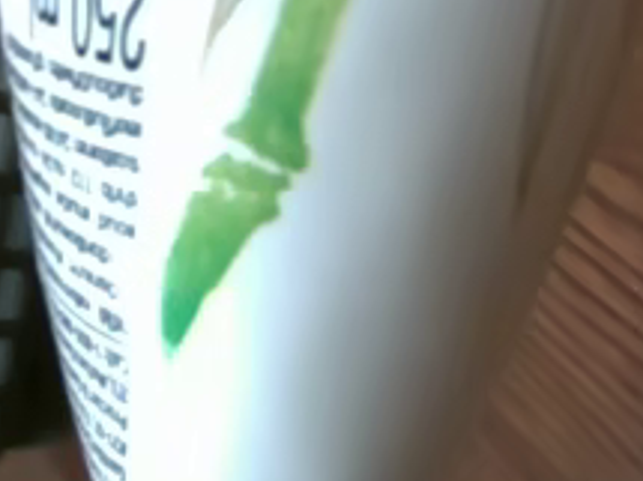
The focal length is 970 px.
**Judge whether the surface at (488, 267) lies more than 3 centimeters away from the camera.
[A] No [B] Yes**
B

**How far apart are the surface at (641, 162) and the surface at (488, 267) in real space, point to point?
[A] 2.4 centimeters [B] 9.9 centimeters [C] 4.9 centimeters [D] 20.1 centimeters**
D

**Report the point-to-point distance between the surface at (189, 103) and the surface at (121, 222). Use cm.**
1.0 centimeters

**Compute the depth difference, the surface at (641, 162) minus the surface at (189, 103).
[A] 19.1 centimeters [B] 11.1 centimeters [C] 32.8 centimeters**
A

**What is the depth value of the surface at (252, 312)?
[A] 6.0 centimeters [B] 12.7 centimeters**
A

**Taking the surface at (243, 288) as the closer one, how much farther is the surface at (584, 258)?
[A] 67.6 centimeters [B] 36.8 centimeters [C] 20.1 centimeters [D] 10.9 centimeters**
C

